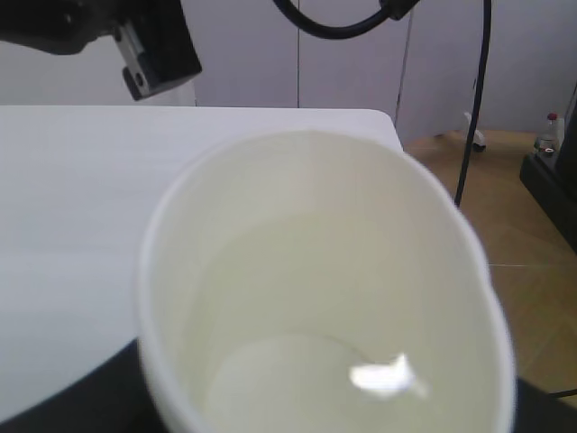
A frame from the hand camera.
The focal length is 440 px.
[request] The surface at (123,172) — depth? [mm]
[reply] The camera is 417 mm from the surface at (123,172).
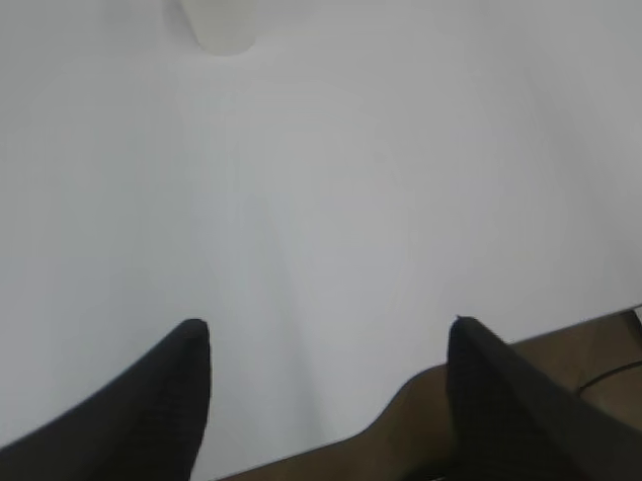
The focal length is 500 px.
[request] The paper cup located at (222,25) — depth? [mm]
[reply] The camera is 416 mm from the paper cup located at (222,25).
